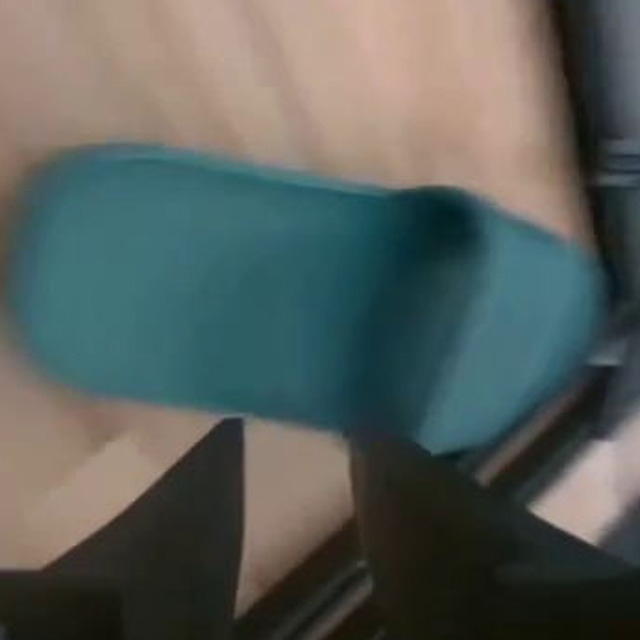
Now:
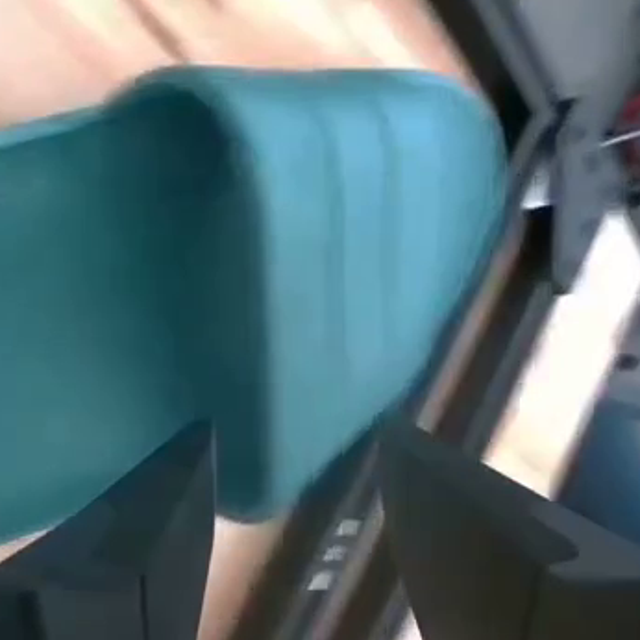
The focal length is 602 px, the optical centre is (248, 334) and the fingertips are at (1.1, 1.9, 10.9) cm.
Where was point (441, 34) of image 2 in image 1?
[587, 221]
